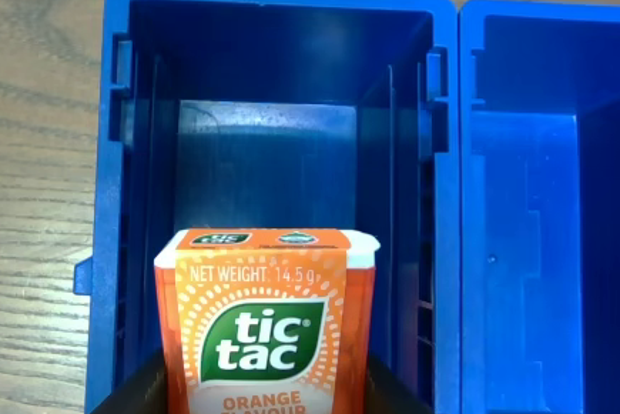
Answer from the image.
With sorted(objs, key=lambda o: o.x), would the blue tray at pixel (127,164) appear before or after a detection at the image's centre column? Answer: Before
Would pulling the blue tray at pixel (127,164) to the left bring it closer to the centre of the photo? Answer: No
